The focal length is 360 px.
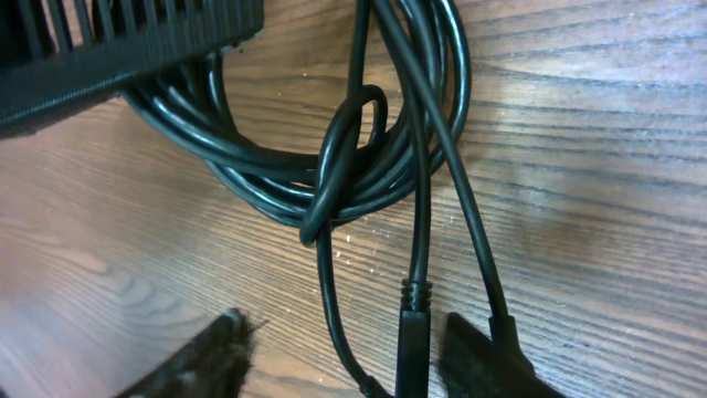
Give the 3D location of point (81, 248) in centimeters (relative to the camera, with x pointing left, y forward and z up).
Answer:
(26.0, 34.3, -4.9)

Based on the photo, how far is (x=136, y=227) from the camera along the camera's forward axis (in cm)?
28.7

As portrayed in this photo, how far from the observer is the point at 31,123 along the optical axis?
7.6 cm

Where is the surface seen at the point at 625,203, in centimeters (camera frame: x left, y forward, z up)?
(-9.4, 12.2, -0.2)

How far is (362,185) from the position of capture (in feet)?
0.397

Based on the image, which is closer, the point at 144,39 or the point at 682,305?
the point at 144,39

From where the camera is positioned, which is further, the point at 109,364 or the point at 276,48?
the point at 109,364

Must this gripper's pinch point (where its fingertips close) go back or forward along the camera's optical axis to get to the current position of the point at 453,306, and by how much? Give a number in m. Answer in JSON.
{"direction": "forward", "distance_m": 0.062}

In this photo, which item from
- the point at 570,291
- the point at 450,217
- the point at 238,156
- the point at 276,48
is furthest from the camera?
the point at 276,48

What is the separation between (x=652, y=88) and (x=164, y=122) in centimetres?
15.1

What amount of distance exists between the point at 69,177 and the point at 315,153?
0.299m

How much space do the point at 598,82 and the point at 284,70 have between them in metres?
0.143

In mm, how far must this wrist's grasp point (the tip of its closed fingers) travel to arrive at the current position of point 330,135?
54

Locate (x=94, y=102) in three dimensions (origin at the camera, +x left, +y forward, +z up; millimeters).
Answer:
(63, 87, 23)

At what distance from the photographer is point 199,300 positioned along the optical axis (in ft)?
0.823

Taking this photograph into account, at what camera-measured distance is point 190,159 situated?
0.797 feet

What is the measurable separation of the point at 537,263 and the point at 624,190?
3.9cm

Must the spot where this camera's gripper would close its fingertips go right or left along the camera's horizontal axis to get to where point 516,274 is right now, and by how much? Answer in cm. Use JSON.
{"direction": "right", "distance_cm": 6.6}

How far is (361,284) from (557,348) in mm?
87

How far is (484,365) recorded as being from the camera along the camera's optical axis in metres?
0.068

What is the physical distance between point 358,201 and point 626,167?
0.092 metres

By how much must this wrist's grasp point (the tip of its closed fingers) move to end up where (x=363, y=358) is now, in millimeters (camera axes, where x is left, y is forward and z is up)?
(-7, 88, -48)

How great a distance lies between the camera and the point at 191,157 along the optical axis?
0.242 metres

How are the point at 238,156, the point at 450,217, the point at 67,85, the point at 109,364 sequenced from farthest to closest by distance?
the point at 109,364 > the point at 450,217 > the point at 238,156 > the point at 67,85

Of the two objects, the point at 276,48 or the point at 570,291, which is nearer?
the point at 570,291

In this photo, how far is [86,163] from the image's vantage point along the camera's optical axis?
322 mm

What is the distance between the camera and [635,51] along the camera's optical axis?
4.60 inches
